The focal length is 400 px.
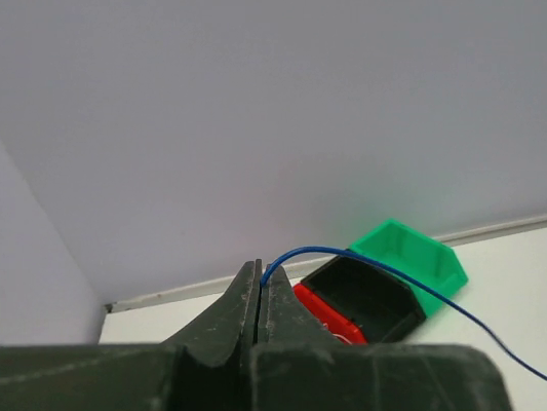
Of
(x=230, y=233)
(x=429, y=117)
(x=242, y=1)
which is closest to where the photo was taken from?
(x=242, y=1)

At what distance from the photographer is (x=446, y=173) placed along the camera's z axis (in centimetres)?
76.6

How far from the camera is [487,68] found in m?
0.66

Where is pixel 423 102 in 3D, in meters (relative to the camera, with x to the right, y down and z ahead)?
(0.252, -0.173, 0.678)

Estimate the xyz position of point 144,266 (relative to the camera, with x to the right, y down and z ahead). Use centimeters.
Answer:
(-26.0, 12.3, 80.5)

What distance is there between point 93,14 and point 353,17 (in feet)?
1.18

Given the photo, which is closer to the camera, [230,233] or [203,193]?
[203,193]

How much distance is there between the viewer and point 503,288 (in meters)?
0.71

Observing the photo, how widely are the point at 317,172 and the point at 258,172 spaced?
108mm

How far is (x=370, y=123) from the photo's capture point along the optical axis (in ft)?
2.26

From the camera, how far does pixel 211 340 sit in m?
0.08

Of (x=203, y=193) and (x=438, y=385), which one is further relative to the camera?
(x=203, y=193)

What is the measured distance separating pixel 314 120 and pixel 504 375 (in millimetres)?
491

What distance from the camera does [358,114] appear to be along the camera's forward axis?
677 millimetres

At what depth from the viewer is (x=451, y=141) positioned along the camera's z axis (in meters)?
0.73

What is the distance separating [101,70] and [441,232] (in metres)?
0.71

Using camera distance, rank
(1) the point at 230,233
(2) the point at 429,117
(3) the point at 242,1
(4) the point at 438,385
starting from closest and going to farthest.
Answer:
1. (4) the point at 438,385
2. (3) the point at 242,1
3. (2) the point at 429,117
4. (1) the point at 230,233

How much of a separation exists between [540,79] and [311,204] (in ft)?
1.47

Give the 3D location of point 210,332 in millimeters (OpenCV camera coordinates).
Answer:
(-13, 26, 81)

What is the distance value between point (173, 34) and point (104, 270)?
1.556 feet

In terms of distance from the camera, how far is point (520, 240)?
2.619 ft

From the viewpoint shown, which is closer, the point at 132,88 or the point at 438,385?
the point at 438,385

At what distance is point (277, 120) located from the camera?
666mm
